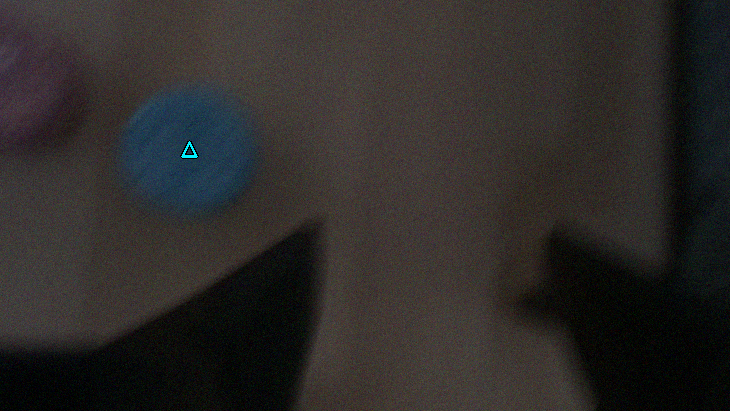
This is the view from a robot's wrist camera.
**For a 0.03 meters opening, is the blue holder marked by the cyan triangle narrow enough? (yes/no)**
No.

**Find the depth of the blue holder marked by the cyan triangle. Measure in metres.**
0.227

